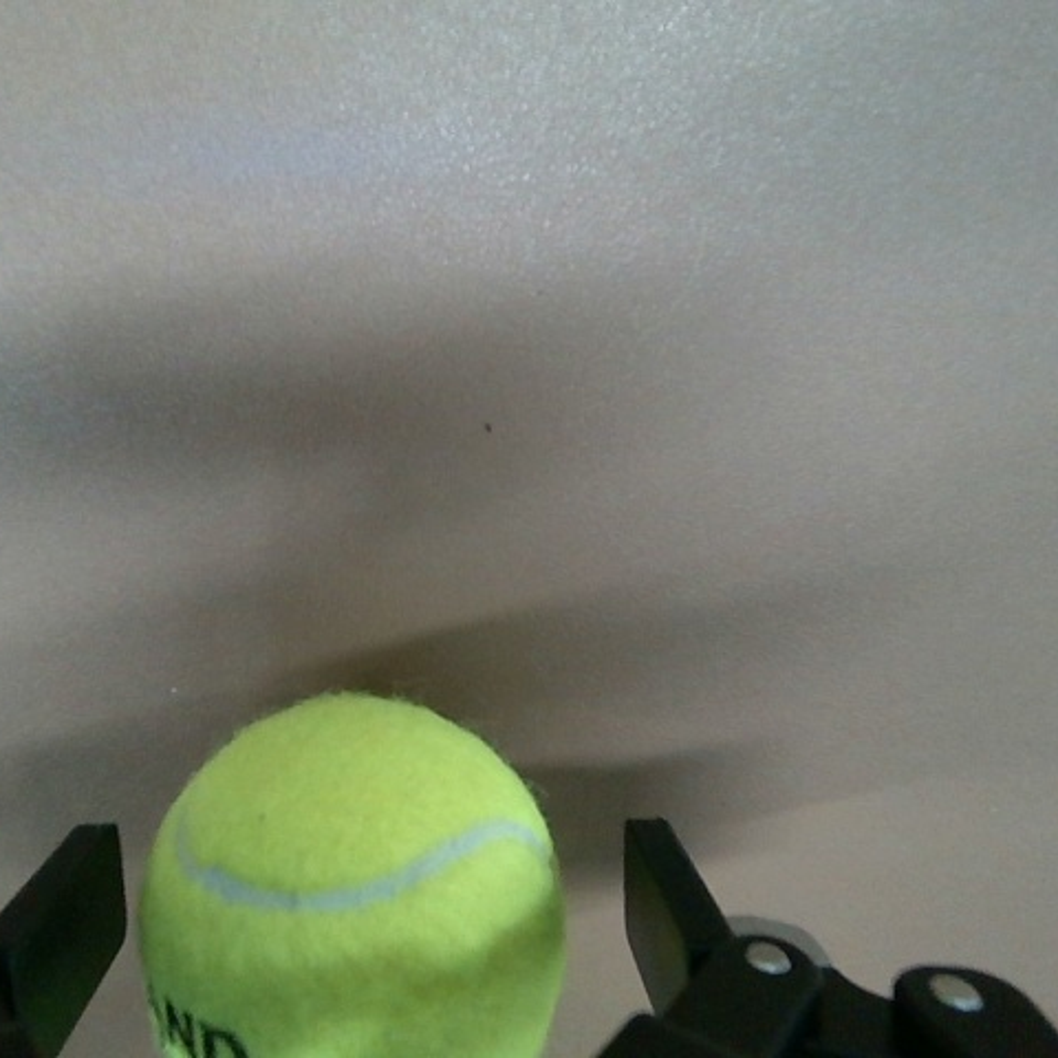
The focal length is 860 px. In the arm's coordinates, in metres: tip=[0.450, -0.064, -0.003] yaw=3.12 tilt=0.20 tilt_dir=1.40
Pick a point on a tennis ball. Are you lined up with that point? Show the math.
Tennis ball: at (353, 893)
Going straight down, the gripper lands at: (376, 824)
Offset right in the image ≈ 0.002 m
Offset up in the image ≈ 0.027 m (measured in the arm's xy plane; from this camera angle, the point appears below the landing spot)
Image right, in the arm's axes = (cos(yaw), sin(yaw)) = (cos(3.12), sin(3.12)) = (-1.000, 0.022)
Image up, in the arm's axes = (-sin(yaw), cos(yaw)) = (-0.022, -1.000)
Move = offset right × image right + offset up × image up = 0.002 × (-1.000, 0.022) + 0.027 × (-0.022, -1.000) = (-0.003, -0.027) m
Target = tip + move = (0.450, -0.064) + (-0.003, -0.027) = (0.447, -0.091) m
Distance to move = √((-0.003)² + (-0.027)²) = 0.027 m
Lined up (within 0.02 m)? 0.027 ≥ 0.02, so no
